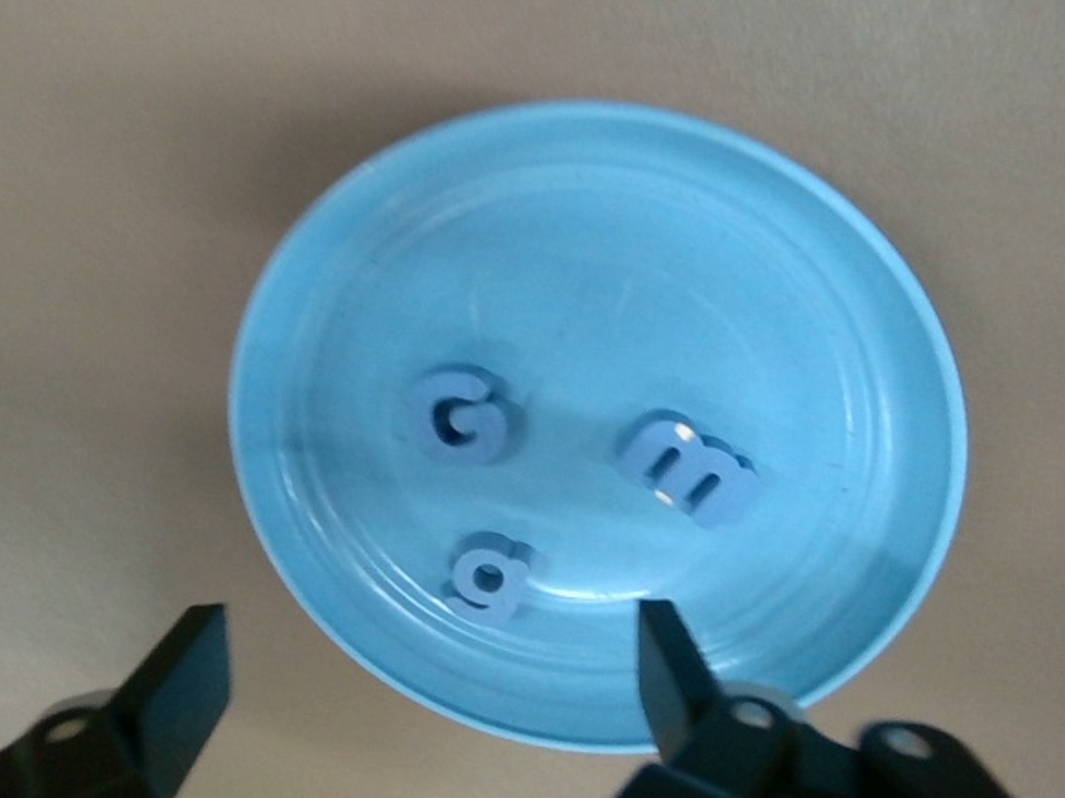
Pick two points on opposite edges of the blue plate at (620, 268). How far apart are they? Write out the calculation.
Physical span ≈ 19.4 cm
Edges: (253, 519), (938, 324)
Apparent span = √((938 - 253)² + (519 - 324)²) = 712 px
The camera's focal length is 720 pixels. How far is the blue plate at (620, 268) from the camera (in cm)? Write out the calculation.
Distance = focal length · physical span / apparent span = 720 · 19.4 / 712 = 19.6 cm
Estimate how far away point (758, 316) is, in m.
0.19
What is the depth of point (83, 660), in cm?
29.8
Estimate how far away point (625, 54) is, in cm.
17.8
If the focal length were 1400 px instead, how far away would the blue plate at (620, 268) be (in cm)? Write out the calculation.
Distance = focal length · physical span / apparent span = 1400 · 19.4 / 712 = 38.1 cm
